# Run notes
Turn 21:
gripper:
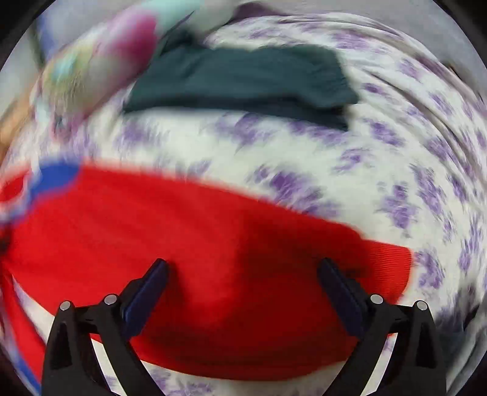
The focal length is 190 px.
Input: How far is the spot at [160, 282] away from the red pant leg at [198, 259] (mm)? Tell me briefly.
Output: Estimated: 30mm.
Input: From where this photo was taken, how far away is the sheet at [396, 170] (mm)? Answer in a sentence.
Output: The camera is 153mm from the sheet at [396, 170].
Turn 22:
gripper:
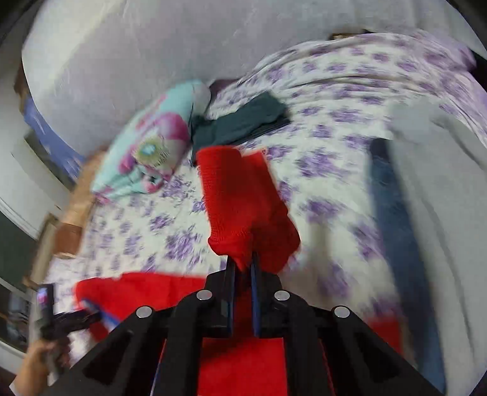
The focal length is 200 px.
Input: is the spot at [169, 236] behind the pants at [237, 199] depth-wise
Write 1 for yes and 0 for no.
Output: 1
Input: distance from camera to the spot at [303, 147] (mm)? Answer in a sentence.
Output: I'd estimate 356mm.
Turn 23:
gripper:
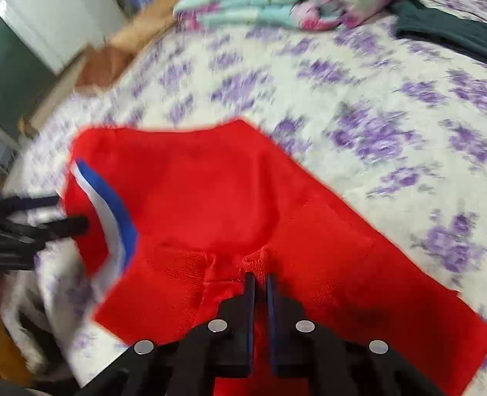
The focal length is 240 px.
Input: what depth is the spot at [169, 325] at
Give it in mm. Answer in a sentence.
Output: It's 138mm away.
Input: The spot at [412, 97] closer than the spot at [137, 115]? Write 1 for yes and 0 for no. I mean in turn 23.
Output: 1
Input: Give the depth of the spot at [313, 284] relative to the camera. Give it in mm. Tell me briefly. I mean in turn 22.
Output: Close to 207mm.
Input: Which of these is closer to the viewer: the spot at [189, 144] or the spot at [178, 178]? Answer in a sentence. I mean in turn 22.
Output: The spot at [178, 178] is closer to the camera.
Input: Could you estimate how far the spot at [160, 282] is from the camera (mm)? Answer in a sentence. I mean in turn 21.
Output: I'd estimate 101mm.
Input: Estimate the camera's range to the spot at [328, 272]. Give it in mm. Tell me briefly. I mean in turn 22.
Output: 208mm, roughly.
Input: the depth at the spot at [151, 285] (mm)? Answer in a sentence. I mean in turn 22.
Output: I'd estimate 265mm.
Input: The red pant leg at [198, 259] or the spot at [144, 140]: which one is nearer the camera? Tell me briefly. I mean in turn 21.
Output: Should be the red pant leg at [198, 259].
